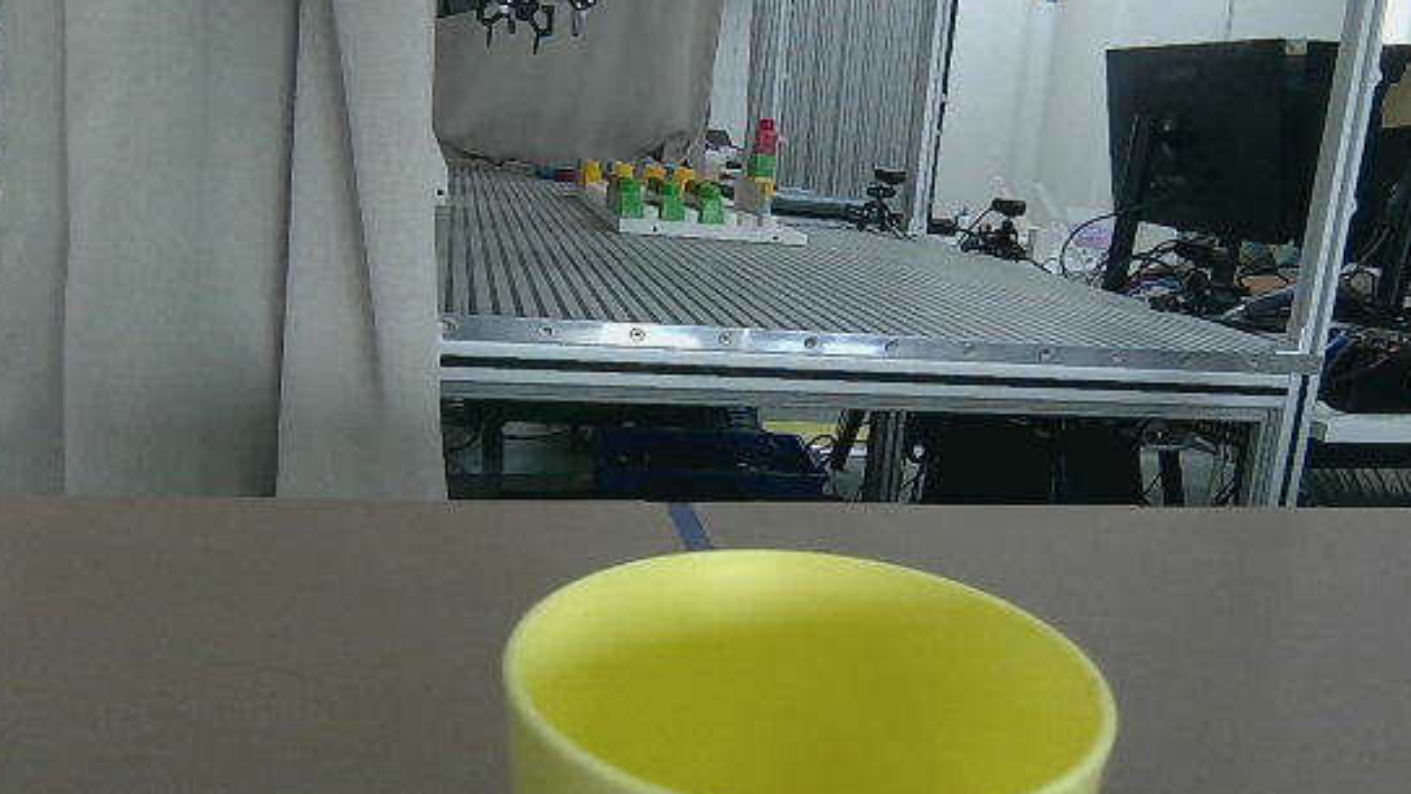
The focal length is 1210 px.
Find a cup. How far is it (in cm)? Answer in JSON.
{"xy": [808, 771], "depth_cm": 19.4}
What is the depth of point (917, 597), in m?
0.185
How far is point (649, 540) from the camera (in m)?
0.445
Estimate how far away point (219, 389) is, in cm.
94.6
